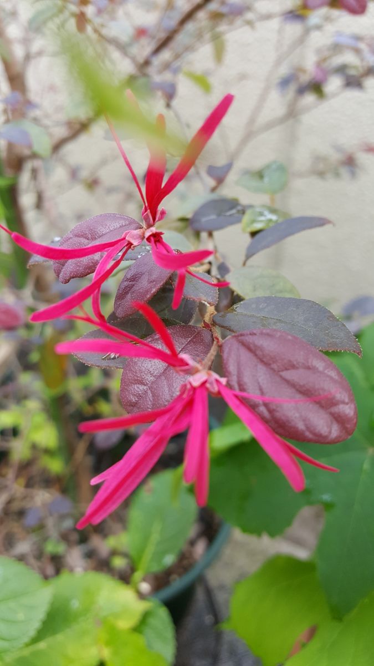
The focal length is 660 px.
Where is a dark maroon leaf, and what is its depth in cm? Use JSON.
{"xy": [291, 321], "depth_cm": 15.3}
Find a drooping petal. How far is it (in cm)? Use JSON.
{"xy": [134, 465], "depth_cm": 12.4}
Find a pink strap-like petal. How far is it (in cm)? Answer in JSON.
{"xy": [117, 349], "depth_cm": 12.3}
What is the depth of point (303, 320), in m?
0.152
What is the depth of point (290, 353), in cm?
13.5
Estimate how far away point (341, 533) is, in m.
0.224
